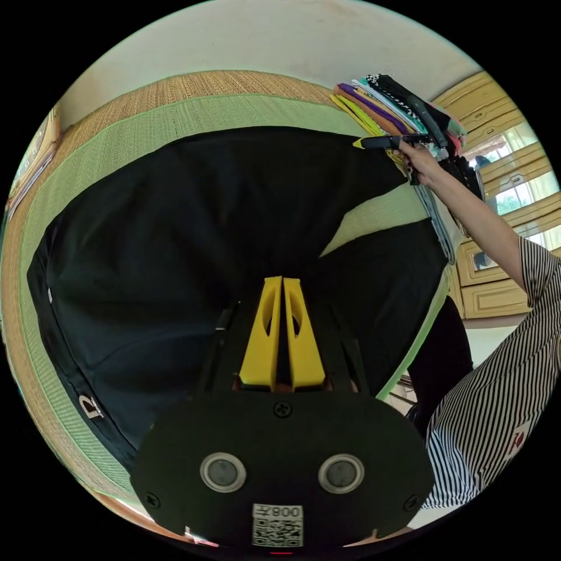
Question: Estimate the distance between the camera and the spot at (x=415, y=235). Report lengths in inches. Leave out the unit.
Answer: 16.8

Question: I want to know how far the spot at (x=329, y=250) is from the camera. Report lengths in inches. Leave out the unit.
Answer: 12.0

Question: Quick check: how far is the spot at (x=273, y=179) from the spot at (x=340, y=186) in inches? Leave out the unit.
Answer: 6.6

